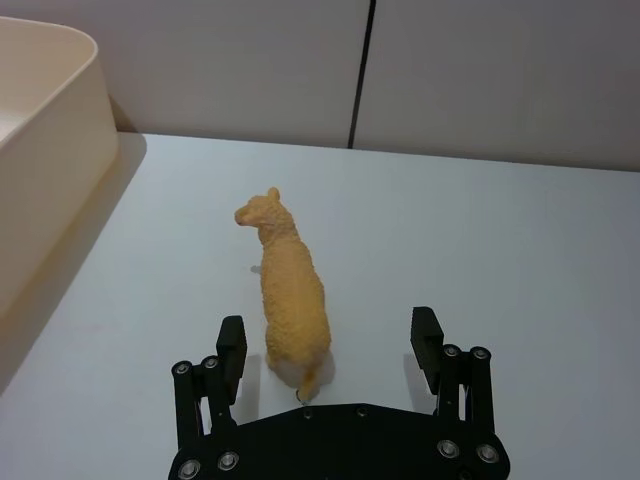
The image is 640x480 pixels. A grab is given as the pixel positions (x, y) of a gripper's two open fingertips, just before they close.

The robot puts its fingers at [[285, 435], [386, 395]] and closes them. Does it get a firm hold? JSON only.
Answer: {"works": false, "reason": "misses"}

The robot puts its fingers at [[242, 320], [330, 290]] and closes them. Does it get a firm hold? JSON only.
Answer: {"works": true}

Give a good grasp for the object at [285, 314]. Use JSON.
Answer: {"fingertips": [[235, 303], [333, 280]]}

